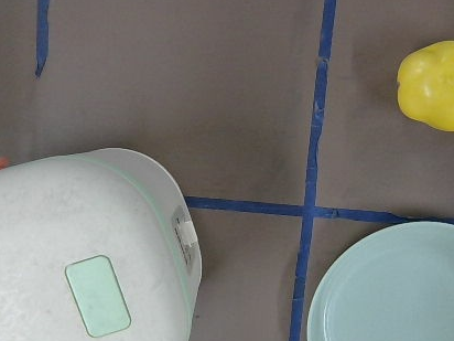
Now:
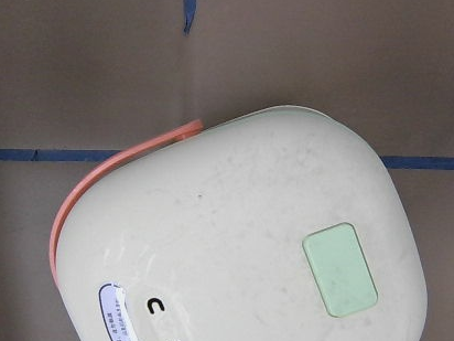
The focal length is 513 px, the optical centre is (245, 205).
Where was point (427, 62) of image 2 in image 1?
[250, 119]
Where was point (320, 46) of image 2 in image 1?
[158, 98]
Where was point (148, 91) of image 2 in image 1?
[0, 124]
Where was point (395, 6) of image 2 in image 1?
[223, 68]
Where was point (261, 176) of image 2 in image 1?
[30, 211]
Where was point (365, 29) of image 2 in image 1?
[197, 86]
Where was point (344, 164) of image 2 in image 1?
[103, 206]
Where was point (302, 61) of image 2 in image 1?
[142, 109]
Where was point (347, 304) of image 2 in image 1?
[104, 326]
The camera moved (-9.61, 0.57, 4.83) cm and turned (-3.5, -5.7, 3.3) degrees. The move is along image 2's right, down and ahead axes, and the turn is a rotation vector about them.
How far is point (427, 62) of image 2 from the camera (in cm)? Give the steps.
In image 1: (250, 119)
Lens distortion: small
Corrected for the turn = (250, 119) rotated by (3.5, 5.7, -3.3) degrees = (296, 84)
Disparity in x = 296 - 427 = -131 px
Pixels from centre = 296 - 245 = 51 px
Depth = (focal length × move right - pixels from centre × move ahead) / disparity = (513 × (-9.61) - 51 × 4.83) / (-131) = (-4929.93 - 246.33) / (-131) = -5176.26 / (-131) = 39.5 cm
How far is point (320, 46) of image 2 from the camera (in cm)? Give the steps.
In image 1: (158, 98)
Lens distortion: small
Corrected for the turn = (158, 98) rotated by (3.5, 5.7, -3.3) degrees = (202, 70)
Disparity in x = 202 - 320 = -118 px
Pixels from centre = 202 - 245 = -43 px
Depth = (focal length × move right - pixels from centre × move ahead) / disparity = (513 × (-9.61) - (-43) × 4.83) / (-118) = (-4929.93 - (-207.69)) / (-118) = -4722.24 / (-118) = 40.0 cm
